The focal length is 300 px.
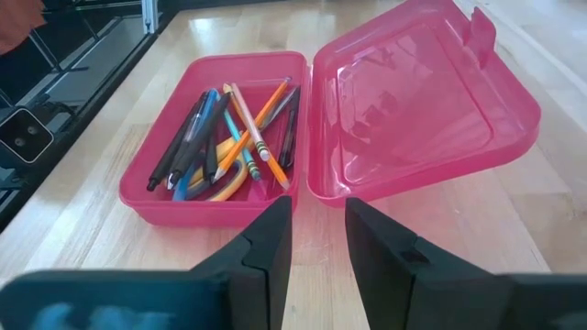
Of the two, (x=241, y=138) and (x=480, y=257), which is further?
(x=241, y=138)

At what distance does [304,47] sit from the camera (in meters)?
0.436

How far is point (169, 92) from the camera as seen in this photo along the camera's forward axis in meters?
0.381

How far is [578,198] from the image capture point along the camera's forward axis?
220 millimetres

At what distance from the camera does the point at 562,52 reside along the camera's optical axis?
35.9 centimetres

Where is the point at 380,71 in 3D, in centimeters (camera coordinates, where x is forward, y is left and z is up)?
(27.6, -8.2, 8.8)

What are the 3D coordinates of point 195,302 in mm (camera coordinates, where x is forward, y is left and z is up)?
(34, 11, -16)

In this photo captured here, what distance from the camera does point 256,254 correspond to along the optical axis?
65 millimetres

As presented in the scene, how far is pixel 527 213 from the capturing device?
21.6 centimetres

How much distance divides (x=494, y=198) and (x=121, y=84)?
452 millimetres

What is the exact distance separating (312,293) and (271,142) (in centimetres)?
14.7

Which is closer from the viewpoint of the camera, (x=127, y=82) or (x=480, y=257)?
(x=480, y=257)

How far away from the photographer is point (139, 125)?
0.338 m

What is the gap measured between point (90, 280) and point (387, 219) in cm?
7.3

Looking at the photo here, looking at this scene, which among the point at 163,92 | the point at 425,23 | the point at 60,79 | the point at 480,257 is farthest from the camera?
the point at 60,79

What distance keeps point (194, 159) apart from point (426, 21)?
0.797ft

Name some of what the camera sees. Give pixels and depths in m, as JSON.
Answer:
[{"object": "yellow-handled scissors", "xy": [227, 189], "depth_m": 0.243}]

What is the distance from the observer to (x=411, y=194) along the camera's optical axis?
0.779ft
